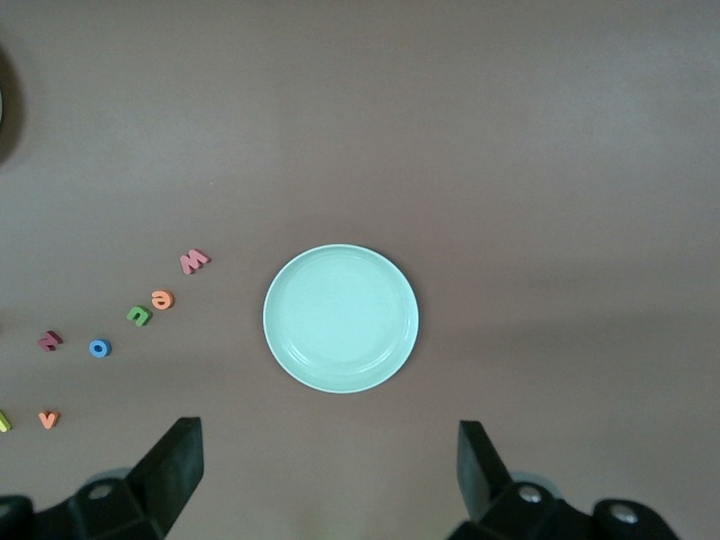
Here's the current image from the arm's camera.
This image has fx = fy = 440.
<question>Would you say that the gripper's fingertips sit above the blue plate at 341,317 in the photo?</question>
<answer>No.</answer>
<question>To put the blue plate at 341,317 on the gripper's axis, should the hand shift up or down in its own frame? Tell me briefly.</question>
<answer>Shift down.</answer>
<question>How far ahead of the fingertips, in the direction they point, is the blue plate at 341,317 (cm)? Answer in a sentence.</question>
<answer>The approach depth from the fingertips to the blue plate at 341,317 is about 40.9 centimeters.</answer>
